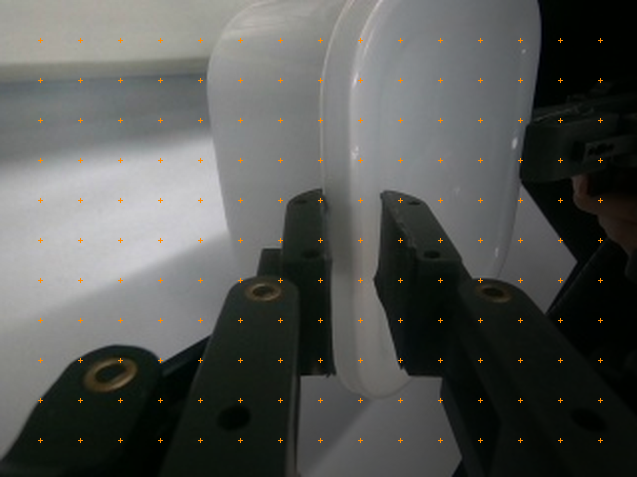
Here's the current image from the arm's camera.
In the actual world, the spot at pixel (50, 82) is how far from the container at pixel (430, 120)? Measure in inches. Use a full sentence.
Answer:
Going straight from the spot at pixel (50, 82) to the container at pixel (430, 120) covers 7.6 inches.
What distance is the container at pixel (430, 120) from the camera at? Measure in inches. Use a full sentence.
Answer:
The depth at the container at pixel (430, 120) is 6.0 inches.
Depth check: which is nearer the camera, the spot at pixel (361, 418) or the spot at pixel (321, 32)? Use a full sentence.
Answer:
Comparing the spot at pixel (361, 418) and the spot at pixel (321, 32), the smaller distance from the camera belongs to the spot at pixel (321, 32).
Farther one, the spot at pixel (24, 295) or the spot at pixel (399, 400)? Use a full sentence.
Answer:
As for the spot at pixel (24, 295) and the spot at pixel (399, 400), the farther away is the spot at pixel (399, 400).
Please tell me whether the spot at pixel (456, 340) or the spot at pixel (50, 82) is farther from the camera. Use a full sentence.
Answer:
Of the spot at pixel (456, 340) and the spot at pixel (50, 82), the more remote from the camera is the spot at pixel (50, 82).
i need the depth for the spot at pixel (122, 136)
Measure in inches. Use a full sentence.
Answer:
The spot at pixel (122, 136) lies at roughly 9.1 inches from the camera.
